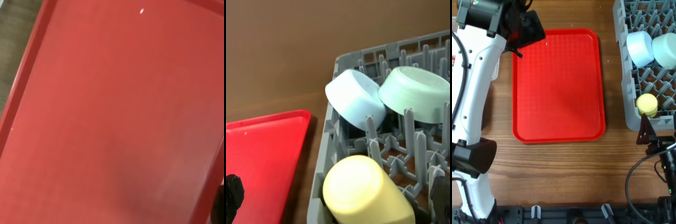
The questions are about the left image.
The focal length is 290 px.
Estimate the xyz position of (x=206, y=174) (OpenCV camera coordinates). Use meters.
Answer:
(0.125, 0.083, 0.418)

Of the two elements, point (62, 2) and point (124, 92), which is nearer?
point (62, 2)

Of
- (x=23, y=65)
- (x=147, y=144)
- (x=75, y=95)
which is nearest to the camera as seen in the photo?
(x=23, y=65)

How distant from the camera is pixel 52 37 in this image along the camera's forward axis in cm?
35.2

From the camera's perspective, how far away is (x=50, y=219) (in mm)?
376

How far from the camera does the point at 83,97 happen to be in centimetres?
36.9

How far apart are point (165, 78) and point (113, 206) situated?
180 mm

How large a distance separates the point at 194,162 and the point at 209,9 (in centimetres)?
20.2

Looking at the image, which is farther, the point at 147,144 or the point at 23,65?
the point at 147,144

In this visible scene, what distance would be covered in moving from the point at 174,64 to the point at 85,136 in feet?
0.484

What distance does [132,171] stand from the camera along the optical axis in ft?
1.291

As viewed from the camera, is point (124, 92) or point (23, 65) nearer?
point (23, 65)

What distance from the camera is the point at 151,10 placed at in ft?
1.230

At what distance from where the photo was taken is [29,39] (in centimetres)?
34.8

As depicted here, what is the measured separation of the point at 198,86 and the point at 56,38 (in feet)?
0.644

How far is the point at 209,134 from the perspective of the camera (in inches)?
16.23

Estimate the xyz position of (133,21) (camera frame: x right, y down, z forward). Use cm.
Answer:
(2.6, -11.5, 37.2)

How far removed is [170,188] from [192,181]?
3.1 cm

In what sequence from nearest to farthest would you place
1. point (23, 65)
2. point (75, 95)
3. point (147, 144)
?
1. point (23, 65)
2. point (75, 95)
3. point (147, 144)

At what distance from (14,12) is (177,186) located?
0.309 meters

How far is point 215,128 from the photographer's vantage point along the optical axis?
0.413 m

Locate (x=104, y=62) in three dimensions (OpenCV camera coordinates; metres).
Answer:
(-0.010, -0.063, 0.370)

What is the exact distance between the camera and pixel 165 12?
37.9cm
